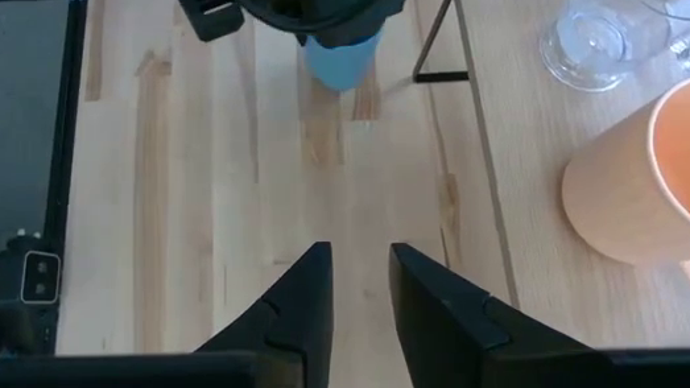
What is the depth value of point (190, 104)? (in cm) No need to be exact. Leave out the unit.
44
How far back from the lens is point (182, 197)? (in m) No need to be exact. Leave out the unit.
0.42
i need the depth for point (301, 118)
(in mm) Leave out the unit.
447
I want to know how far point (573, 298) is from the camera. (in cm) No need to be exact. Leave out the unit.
27
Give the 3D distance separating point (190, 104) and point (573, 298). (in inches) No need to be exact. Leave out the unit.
15
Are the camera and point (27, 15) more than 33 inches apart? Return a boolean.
True
